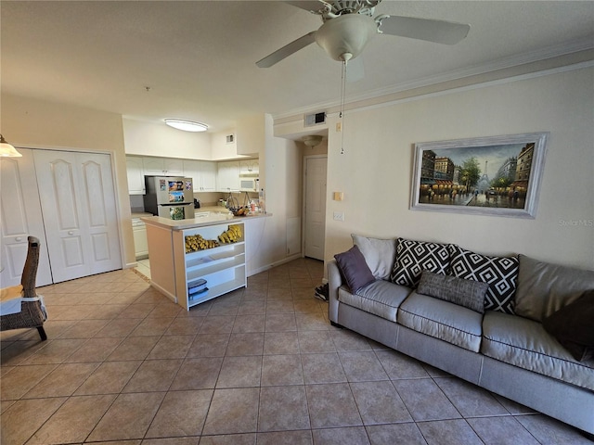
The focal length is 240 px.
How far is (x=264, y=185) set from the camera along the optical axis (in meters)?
4.04

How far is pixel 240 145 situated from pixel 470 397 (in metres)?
4.31

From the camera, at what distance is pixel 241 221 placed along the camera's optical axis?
3.34 m

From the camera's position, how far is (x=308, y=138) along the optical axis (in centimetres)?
396

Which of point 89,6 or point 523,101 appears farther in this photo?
point 523,101

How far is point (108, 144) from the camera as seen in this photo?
382cm

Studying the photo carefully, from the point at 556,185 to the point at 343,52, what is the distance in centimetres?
217

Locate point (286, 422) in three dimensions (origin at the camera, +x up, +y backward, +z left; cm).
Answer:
(-131, -156, 7)

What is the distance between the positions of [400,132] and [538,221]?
154 cm

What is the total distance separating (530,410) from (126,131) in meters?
6.08

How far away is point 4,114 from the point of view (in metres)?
3.02

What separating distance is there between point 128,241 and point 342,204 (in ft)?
12.3

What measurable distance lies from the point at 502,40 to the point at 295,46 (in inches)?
66.7

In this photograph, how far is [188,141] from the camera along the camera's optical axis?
5.09m

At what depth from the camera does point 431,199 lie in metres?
2.63

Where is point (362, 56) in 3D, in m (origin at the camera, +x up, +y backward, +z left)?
(1.50, -2.16, -0.59)

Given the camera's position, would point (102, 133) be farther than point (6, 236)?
Yes

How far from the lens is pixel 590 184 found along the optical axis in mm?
1912

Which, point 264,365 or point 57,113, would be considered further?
point 57,113

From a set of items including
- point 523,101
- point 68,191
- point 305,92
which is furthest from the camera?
point 68,191

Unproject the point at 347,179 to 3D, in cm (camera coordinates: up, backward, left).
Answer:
(58, -321, -68)

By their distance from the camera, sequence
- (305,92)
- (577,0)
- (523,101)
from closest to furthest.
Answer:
(577,0)
(523,101)
(305,92)

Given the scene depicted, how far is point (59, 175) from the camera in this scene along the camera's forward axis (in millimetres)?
3482
